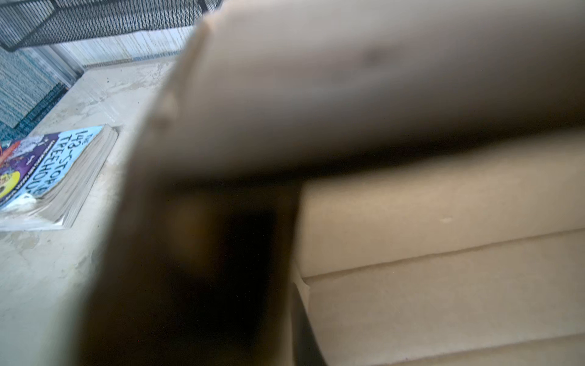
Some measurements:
Q: Which side edge of the frame is the paperback book farthest from: left or right?
A: right
Q: After turning this image 90 degrees to the left, is the paperback book in the top or bottom half?
A: bottom
Q: Would panning the wrist camera slightly left bring the paper box seen at column 427, row 301 nearer the image centre?
A: no
